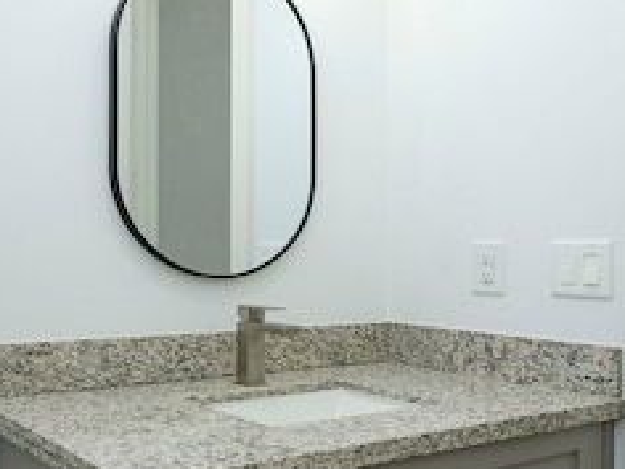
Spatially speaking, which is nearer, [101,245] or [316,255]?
[101,245]

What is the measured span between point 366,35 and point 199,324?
2.85 ft

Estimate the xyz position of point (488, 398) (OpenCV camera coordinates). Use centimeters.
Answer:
(32, 31, 153)

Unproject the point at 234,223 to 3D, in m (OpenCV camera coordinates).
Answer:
(-0.19, -0.02, 1.74)

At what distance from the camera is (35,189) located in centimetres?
144

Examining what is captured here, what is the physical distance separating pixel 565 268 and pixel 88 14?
3.60 feet

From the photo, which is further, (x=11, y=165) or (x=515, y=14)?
(x=515, y=14)

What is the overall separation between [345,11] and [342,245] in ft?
1.92

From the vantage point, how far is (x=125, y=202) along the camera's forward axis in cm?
155

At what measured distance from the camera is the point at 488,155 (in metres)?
1.81

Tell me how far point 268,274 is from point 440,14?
29.5 inches

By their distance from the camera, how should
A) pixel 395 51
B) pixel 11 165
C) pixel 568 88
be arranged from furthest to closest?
pixel 395 51 > pixel 568 88 > pixel 11 165

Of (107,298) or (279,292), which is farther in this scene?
(279,292)

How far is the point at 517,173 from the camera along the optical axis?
1.75 meters

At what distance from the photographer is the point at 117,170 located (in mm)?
1538

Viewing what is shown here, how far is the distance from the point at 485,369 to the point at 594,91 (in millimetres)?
626

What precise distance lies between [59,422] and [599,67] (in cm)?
122

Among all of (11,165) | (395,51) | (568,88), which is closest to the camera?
(11,165)

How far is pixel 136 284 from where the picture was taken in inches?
62.4

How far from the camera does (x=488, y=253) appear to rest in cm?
180

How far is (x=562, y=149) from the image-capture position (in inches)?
65.8

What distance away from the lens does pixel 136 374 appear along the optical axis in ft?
5.11

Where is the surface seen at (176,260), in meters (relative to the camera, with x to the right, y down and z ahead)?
(-0.30, 0.06, 1.63)
